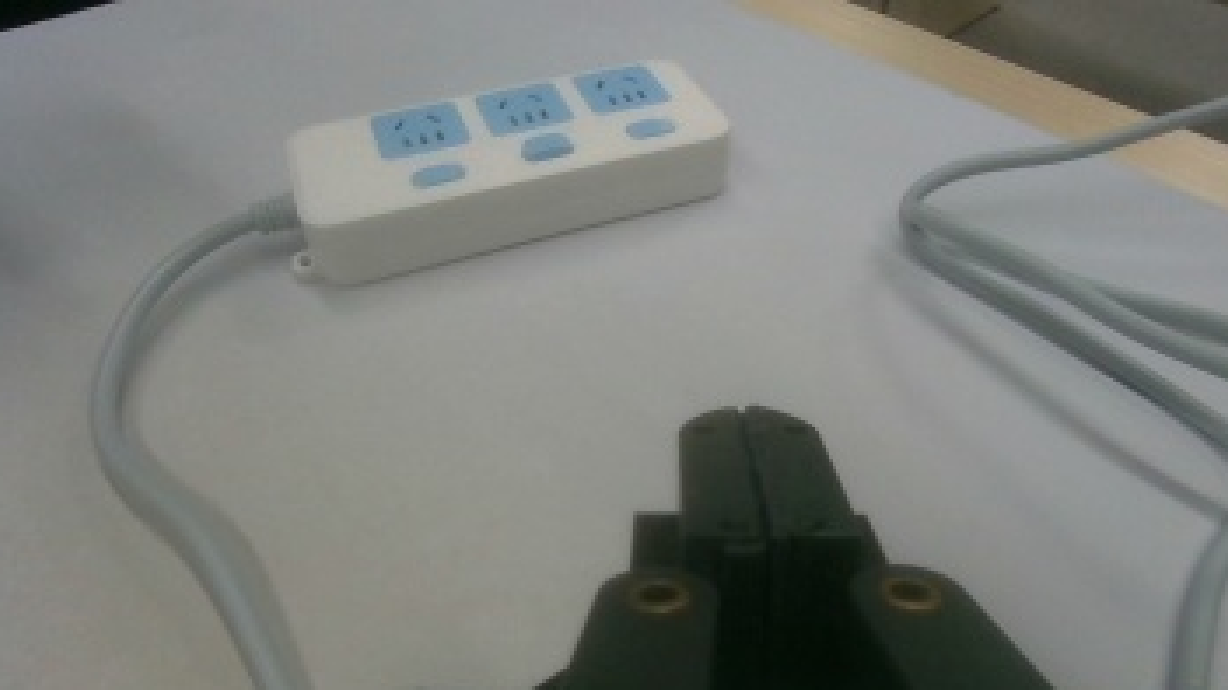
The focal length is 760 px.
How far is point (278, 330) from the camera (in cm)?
26.7
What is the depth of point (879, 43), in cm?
42.6
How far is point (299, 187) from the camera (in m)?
0.274
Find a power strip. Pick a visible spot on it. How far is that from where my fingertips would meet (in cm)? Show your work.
Where the fingertips would meet: pixel (734, 464), depth ≈ 11.2 cm
Power strip: pixel (435, 183), depth ≈ 27.5 cm
Ahead = object depth − fingertip depth = 27.5 − 11.2 = 16.3 cm
Right of the fingertips ≈ -9.5 cm
Down from the fingertips ≈ -9.2 cm
Distance = √(ahead² + right² + down²) = √(16.3² + (-9.5)² + (-9.2)²) = 21.0 cm
